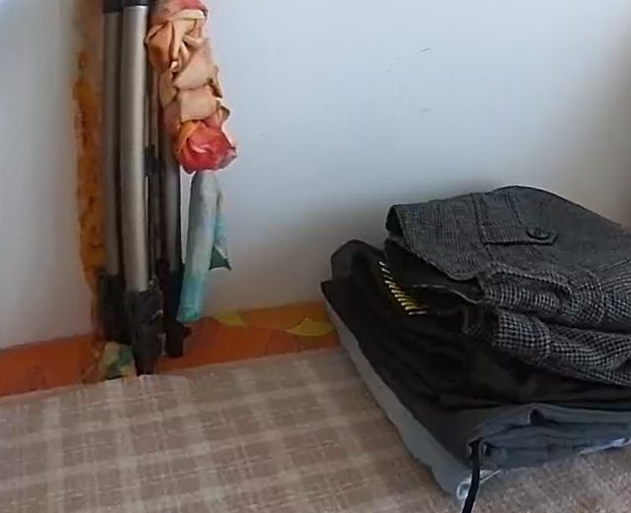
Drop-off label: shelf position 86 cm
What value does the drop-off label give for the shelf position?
The label gives a shelf position of 86 cm.
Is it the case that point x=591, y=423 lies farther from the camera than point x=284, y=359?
No
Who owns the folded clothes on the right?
The photo can't show who owns the folded clothes.
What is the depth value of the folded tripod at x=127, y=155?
From the viewpoint of this photo, the folded tripod at x=127, y=155 is 0.380 m away.
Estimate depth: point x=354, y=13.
In this image, the depth of point x=354, y=13 is roughly 0.459 m.
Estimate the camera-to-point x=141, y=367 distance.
The camera is separated from point x=141, y=367 by 0.422 m.
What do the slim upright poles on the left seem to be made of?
Metal, with dark plastic parts
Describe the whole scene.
A stack of dark folded clothes lies on the right of a beige checked surface. On the left, some slim metallic poles with dark ends stand against a pale wall, beside a twisted peach and red item. A strip of orange runs along the bottom of the wall.
